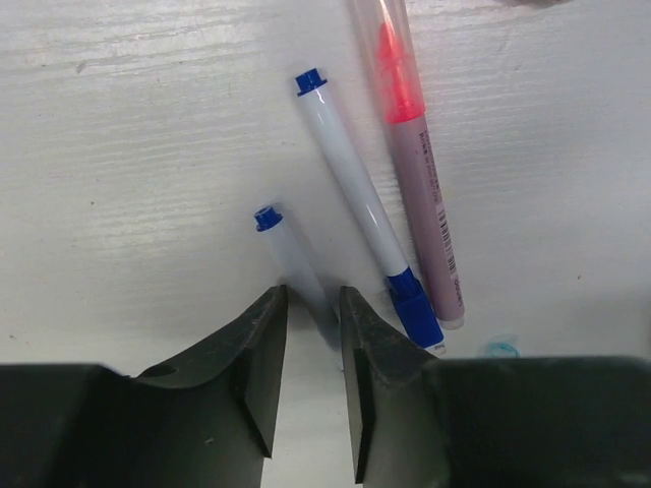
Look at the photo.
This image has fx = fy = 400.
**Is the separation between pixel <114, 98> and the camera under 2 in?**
No

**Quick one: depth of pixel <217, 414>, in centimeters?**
Approximately 6.2 cm.

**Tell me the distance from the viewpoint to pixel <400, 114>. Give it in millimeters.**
I'd estimate 115 mm.

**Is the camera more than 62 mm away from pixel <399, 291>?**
Yes

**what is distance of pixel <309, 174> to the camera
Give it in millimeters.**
130 mm or so.

